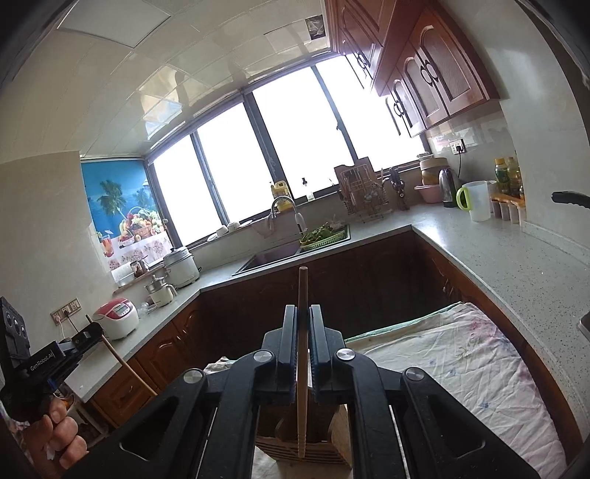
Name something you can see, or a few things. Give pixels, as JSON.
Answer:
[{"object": "grey counter", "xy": [498, 254]}]

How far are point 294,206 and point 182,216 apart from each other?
4.414 feet

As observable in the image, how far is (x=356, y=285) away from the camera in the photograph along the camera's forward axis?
1.271m

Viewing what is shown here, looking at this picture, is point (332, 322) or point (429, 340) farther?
point (332, 322)

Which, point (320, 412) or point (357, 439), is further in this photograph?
point (320, 412)

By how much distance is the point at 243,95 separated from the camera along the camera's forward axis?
66.64 inches

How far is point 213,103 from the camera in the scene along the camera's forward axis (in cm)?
173.5

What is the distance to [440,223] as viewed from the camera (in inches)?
36.74

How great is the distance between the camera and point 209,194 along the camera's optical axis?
6.763 feet

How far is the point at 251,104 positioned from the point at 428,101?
61.34 inches

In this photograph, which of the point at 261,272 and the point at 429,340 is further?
the point at 261,272

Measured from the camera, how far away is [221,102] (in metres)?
1.736

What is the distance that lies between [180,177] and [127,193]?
23.89 inches

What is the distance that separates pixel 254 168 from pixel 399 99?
134.9 cm

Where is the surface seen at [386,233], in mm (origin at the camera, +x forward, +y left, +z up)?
(1143, -458, 101)

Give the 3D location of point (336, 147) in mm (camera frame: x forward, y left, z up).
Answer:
(1743, -304, 878)

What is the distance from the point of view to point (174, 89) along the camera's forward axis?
47.59 inches

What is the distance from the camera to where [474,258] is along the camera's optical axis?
1.770 feet
